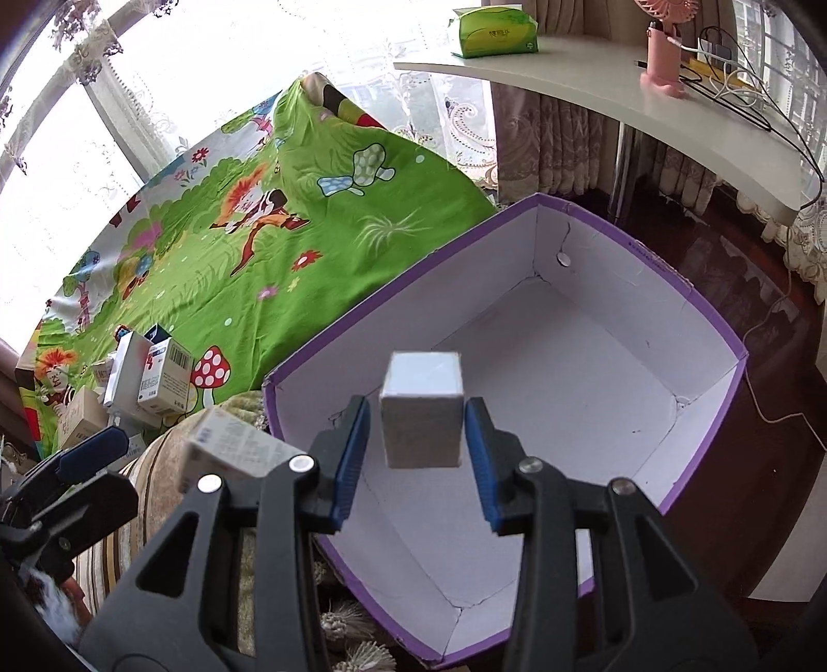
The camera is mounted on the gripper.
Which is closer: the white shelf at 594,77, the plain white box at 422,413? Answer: the plain white box
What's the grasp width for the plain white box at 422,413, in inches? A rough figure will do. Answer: approx. 1in
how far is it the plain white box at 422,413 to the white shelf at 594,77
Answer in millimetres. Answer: approx. 404mm
